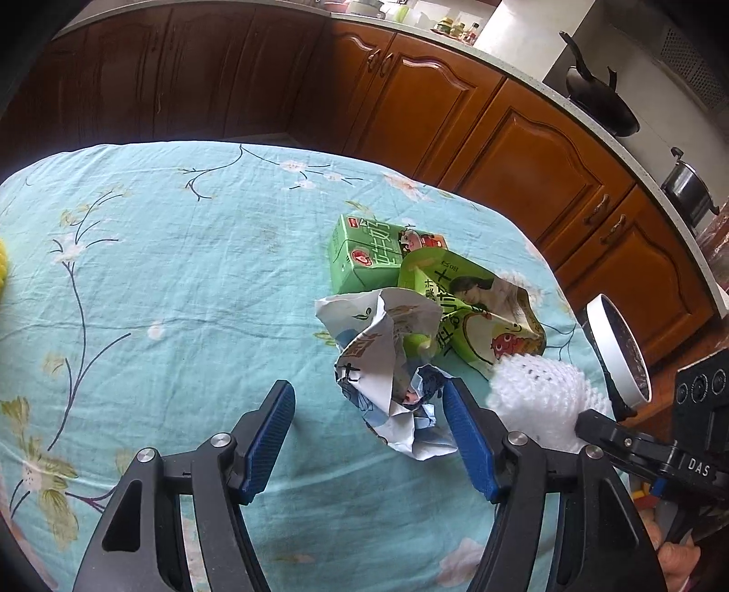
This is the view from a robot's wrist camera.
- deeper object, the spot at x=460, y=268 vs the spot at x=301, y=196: spot at x=301, y=196
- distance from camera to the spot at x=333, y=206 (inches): 9.9
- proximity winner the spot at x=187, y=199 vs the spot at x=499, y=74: spot at x=187, y=199
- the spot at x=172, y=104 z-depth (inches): 27.9
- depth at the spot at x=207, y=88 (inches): 29.8
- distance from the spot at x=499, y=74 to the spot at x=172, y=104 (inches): 44.6
